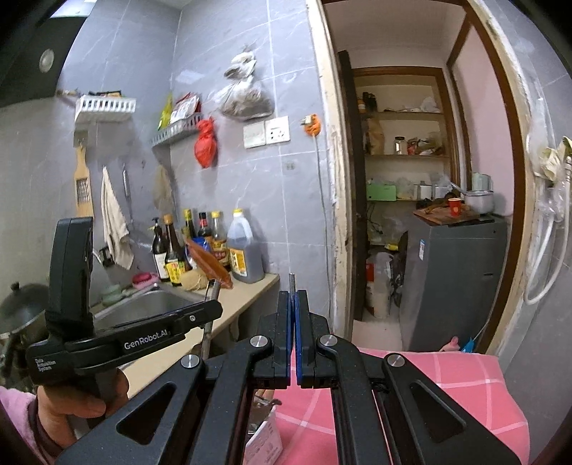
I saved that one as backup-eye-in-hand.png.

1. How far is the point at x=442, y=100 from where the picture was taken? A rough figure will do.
119 centimeters.
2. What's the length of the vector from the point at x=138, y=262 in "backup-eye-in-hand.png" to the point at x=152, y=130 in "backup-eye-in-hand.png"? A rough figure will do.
59 centimeters.
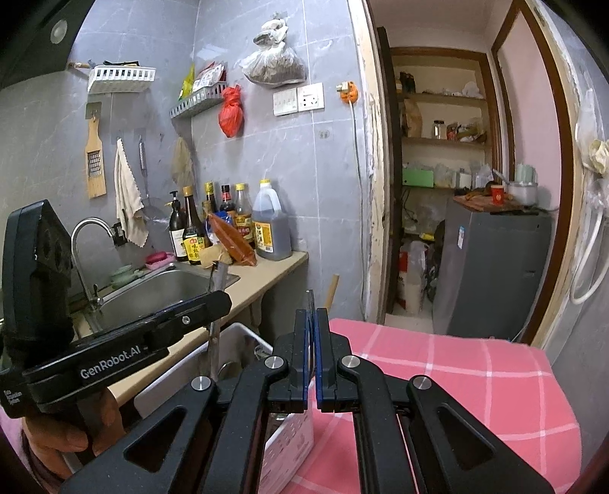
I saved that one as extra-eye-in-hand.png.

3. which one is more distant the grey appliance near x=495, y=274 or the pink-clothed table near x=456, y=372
The grey appliance.
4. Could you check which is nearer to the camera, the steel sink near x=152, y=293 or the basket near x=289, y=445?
The basket.
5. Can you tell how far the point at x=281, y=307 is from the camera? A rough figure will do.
94 centimeters.
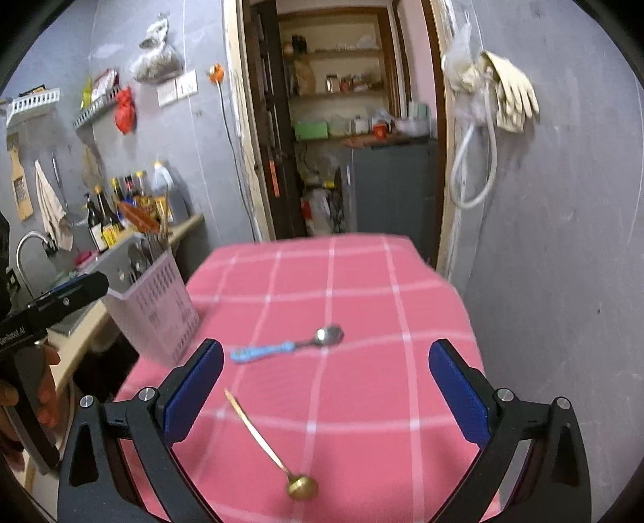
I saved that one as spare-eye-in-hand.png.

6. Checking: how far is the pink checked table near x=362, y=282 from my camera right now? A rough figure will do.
39 centimeters.
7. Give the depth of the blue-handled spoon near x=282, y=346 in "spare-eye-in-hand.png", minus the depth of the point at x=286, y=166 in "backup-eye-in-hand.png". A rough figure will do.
-37 centimeters.
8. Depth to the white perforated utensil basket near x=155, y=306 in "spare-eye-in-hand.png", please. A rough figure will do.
27 centimeters.
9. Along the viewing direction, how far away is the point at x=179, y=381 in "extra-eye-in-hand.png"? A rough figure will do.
14 centimeters.
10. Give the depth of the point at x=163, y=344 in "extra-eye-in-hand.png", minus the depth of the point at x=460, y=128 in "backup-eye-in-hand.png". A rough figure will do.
-105 centimeters.
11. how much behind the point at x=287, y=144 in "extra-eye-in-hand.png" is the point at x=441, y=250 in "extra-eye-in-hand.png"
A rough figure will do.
77 centimeters.
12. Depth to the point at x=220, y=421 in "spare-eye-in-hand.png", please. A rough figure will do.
22 centimeters.
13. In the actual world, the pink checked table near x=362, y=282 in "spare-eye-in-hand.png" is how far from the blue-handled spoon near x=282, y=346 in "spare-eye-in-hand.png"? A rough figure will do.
17 centimeters.
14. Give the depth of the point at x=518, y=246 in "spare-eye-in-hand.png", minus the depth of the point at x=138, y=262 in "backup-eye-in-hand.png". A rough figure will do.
-20 centimeters.
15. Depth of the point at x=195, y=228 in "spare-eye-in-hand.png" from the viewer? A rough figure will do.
89 centimeters.
